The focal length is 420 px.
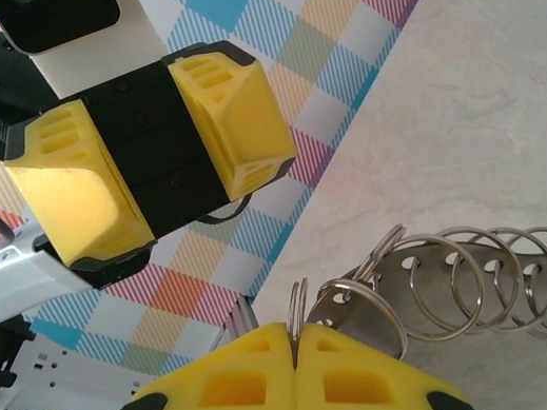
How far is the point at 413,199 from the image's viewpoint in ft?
1.673

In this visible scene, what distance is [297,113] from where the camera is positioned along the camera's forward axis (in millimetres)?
768

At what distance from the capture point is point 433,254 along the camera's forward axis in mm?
176

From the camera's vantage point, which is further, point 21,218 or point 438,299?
point 21,218

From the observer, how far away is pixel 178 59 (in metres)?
0.156

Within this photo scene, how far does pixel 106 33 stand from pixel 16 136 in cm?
5.8

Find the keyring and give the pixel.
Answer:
[471, 290]

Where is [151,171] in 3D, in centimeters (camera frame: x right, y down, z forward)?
(-5.1, -1.4, 17.5)

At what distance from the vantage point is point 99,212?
0.349 feet

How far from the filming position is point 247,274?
2.776ft

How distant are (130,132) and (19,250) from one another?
0.180 m

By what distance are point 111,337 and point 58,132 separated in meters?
0.764

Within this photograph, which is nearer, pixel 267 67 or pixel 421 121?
pixel 421 121

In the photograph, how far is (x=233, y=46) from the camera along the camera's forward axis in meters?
0.152

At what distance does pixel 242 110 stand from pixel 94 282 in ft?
0.766

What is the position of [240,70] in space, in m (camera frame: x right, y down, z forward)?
(-0.010, -0.042, 0.129)

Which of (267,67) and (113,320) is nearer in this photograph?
(267,67)

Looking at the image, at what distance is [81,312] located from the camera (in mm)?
769
